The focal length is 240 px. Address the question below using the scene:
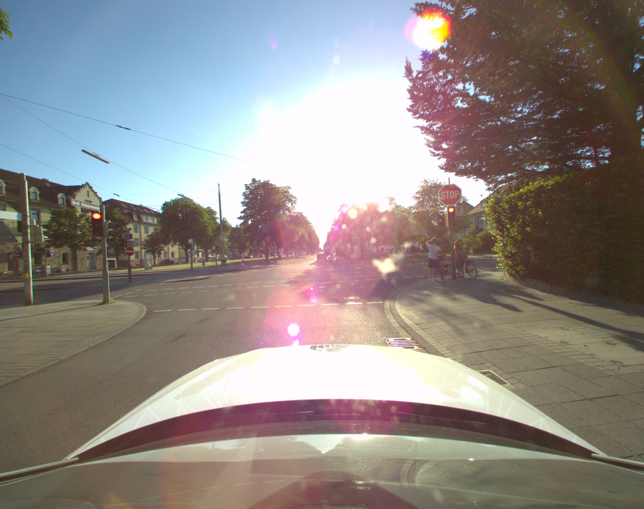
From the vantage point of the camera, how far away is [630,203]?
445 cm

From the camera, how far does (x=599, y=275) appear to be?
5.24m

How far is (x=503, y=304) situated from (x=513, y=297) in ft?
3.09

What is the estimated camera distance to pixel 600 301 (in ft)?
16.8

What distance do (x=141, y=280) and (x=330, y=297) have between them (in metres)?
15.5

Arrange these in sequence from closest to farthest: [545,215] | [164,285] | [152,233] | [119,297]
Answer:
[545,215], [119,297], [164,285], [152,233]

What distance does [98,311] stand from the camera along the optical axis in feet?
22.7

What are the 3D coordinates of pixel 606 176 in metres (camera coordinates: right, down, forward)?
(5.49, -1.49, 4.73)

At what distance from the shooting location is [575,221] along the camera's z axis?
17.7 ft

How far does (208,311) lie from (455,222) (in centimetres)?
3310

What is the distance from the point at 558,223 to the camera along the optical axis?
5.68 metres

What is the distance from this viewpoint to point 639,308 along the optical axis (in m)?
4.55

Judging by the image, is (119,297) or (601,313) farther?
(119,297)

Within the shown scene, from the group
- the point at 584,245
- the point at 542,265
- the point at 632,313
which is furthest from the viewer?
the point at 542,265

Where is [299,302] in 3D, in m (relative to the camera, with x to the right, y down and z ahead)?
(-0.85, 1.53, 7.57)

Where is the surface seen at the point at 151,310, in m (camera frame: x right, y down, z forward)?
(-5.19, 1.67, 7.16)

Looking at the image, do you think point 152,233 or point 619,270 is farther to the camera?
point 152,233

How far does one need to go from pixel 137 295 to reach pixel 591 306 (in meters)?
14.9

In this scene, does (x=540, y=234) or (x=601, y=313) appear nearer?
(x=601, y=313)

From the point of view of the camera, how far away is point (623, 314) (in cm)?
425

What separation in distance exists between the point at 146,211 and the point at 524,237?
85327 millimetres

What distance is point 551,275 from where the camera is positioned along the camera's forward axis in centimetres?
644

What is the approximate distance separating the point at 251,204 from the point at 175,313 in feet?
117
